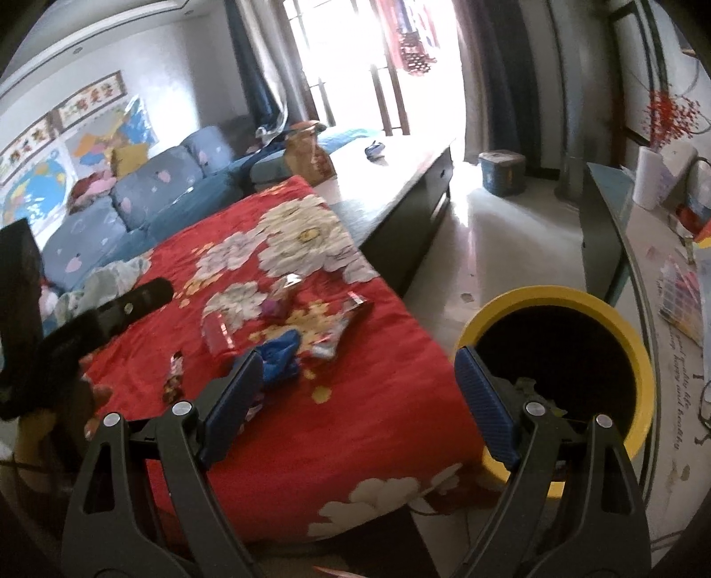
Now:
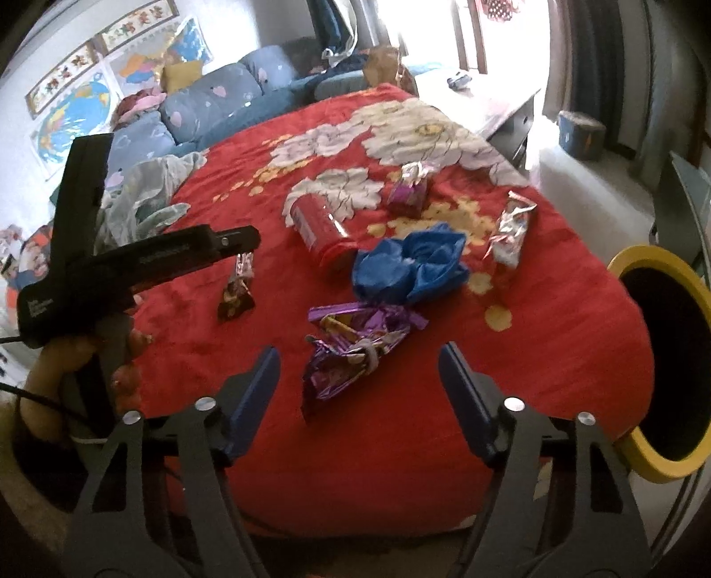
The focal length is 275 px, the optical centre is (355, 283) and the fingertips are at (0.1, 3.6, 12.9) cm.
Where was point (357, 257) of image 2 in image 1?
[234, 362]
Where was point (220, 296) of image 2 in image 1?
[163, 388]
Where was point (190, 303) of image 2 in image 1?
[144, 393]
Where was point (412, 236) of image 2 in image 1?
[266, 344]
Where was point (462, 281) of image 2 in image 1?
[298, 370]
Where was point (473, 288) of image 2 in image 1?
[307, 374]
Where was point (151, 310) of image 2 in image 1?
[119, 398]
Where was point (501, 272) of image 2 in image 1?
[322, 363]
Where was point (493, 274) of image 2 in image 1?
[320, 364]
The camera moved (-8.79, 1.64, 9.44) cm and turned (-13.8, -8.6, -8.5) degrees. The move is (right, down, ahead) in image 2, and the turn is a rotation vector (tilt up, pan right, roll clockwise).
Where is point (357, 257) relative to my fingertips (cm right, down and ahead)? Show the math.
Same point in image 1: (234, 362)
Lens distortion: too large to triangulate
Depth by eye: about 18.1 cm
Right of the camera = (x - centre x) * depth / focal length = (357 - 355) * 18.1 / 275 = 0.1 cm
Down from the camera = (y - centre y) * depth / focal length = (257 - 283) * 18.1 / 275 = -1.7 cm
Offset = (right, down, depth) - fingertips = (0.1, -1.7, 18.1) - (0.1, 3.6, 12.9) = (0.0, -5.3, 5.2) cm
Would closing now pinch that exact spot? no
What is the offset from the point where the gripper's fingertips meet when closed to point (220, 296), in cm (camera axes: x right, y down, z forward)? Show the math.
Same point in image 1: (163, 388)
Lens distortion: too large to triangulate
Depth by eye: about 21.4 cm
Right of the camera: about -11.5 cm
Down from the camera: about 1.1 cm
Offset = (right, down, depth) - fingertips = (-11.5, 1.1, 21.4) - (0.1, 3.6, 12.9) = (-11.6, -2.5, 8.5) cm
Would closing now pinch that exact spot? no
